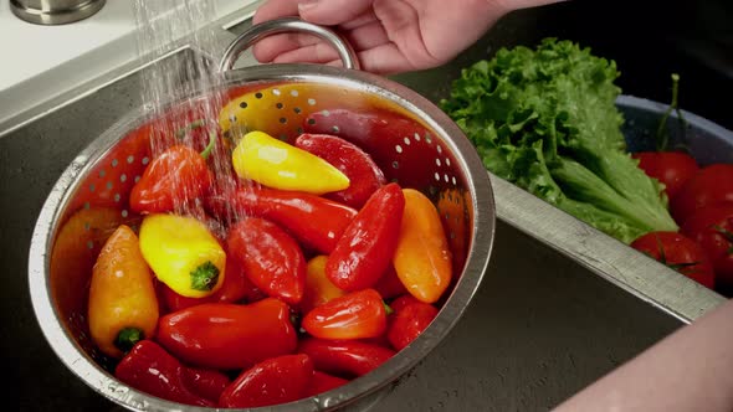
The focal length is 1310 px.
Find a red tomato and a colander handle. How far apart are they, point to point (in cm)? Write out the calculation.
Red tomato: at (677, 255), depth ≈ 78.2 cm
Colander handle: at (287, 27), depth ≈ 73.2 cm
Difference in the image plane ≈ 26.3 cm
Depth difference = 78.2 - 73.2 = 5.0 cm
Total distance = √(difference in the image plane² + depth difference²) = √(26.3² + 5.0²) = 26.8 cm
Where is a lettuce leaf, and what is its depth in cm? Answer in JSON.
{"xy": [559, 134], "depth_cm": 81.4}
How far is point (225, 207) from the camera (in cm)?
68.7
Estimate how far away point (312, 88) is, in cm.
69.5
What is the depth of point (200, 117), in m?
0.69
